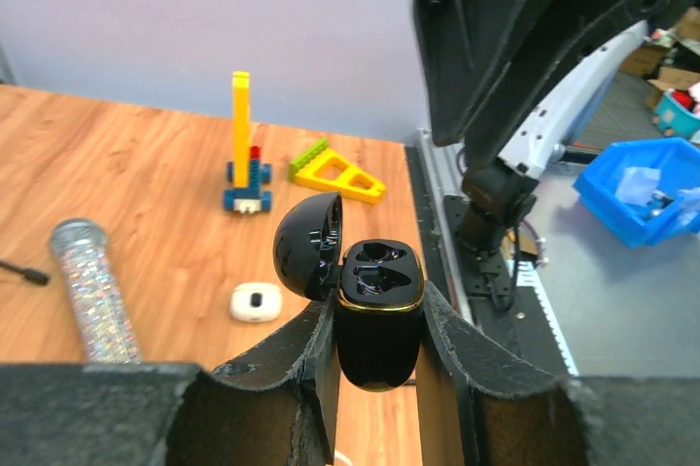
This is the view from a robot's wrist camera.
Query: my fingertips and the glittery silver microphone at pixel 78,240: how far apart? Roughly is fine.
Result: 42 cm
